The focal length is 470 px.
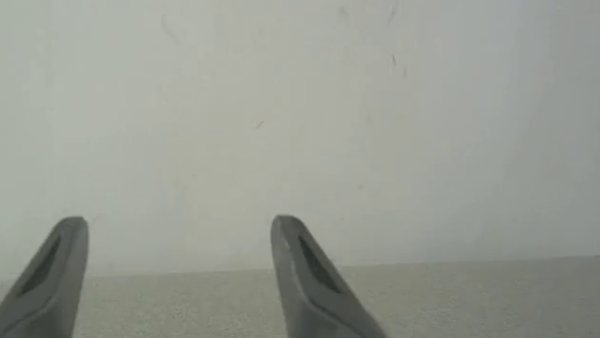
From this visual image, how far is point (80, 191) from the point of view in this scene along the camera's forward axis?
508mm

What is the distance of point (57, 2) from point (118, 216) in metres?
0.252

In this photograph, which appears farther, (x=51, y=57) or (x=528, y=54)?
(x=528, y=54)

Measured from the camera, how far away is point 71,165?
0.495m

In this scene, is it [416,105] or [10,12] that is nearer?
[10,12]

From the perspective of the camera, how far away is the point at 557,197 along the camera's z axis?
814 millimetres

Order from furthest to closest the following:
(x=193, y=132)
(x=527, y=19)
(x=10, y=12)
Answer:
(x=527, y=19) → (x=193, y=132) → (x=10, y=12)

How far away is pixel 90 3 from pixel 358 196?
416 millimetres

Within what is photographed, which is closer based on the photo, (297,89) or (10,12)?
(10,12)

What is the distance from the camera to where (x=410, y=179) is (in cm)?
68.8

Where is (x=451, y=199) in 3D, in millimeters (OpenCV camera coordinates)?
(210, 43, 729)

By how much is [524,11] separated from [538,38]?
4.7 cm

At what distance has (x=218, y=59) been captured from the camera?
529 mm

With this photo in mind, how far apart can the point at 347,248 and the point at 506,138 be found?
0.274 meters

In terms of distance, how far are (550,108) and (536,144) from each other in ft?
0.178

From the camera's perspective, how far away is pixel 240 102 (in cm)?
55.5

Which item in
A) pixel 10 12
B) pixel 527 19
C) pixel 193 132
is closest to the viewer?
pixel 10 12

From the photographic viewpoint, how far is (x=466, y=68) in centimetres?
66.8

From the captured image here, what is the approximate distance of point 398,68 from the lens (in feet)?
2.053

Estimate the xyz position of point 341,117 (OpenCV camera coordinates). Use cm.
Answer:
(5.0, -6.4, 61.4)

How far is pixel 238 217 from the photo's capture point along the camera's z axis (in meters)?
0.601

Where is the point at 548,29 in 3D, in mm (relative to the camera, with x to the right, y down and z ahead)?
(326, -188, 700)

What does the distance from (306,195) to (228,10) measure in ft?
0.835
